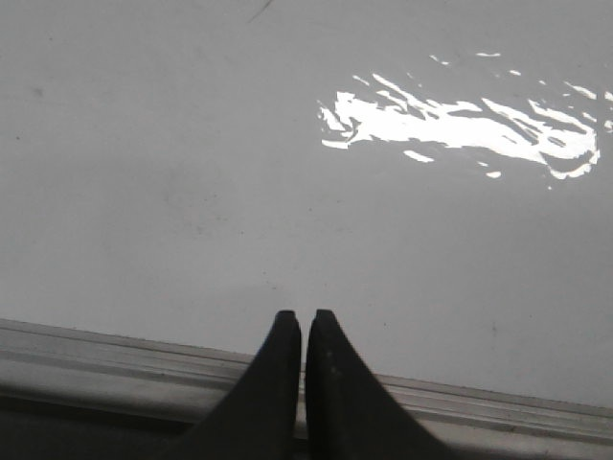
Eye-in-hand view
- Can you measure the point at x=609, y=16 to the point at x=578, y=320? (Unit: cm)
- 12.2 cm
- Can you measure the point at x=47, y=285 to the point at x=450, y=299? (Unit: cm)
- 13.4 cm
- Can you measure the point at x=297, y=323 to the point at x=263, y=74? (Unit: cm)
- 10.7 cm
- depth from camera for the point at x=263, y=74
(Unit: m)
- 0.178 m
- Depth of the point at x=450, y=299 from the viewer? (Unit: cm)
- 16.4 cm
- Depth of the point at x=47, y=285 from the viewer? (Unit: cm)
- 15.5 cm
